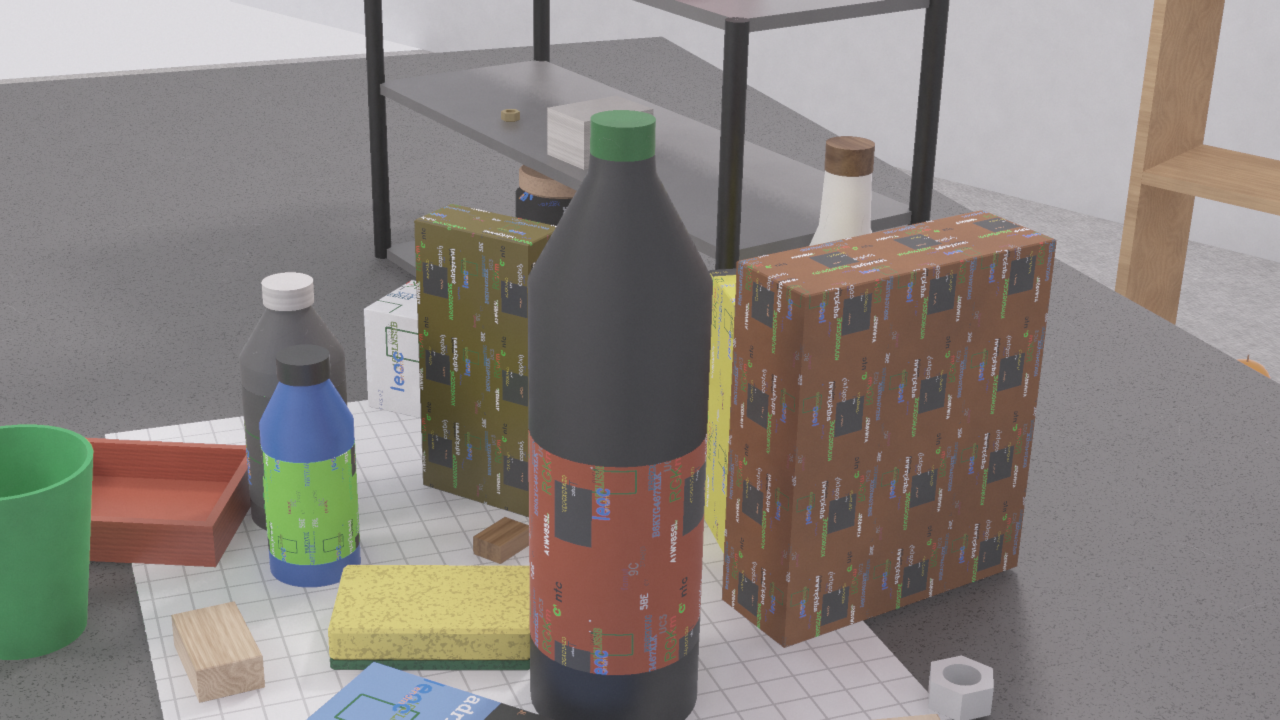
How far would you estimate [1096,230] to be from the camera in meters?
4.024

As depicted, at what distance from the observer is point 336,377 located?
1044mm

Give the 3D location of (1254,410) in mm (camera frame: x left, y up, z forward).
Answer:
(-448, -37, 1270)

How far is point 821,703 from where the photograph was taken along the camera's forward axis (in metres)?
0.913

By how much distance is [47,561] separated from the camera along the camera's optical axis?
919 mm

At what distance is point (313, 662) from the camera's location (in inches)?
36.97

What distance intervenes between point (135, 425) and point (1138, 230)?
4.955ft

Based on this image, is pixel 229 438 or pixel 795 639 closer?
pixel 795 639

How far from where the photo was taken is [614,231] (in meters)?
0.789

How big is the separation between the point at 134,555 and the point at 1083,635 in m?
0.553

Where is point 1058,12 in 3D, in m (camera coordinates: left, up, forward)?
(-0.968, 0.804, 4.029)

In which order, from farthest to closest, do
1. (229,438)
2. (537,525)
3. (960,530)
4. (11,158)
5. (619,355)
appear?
(11,158) > (229,438) > (960,530) > (537,525) > (619,355)

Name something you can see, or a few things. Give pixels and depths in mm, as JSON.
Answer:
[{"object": "nut", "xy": [960, 688], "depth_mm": 898}, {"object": "block", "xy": [501, 540], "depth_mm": 1041}]

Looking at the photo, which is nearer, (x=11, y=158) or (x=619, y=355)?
(x=619, y=355)

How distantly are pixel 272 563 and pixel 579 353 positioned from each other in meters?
0.313

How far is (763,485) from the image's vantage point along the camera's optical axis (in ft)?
3.099

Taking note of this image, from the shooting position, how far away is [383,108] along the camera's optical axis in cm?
146.9

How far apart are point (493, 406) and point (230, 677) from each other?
25.1 cm
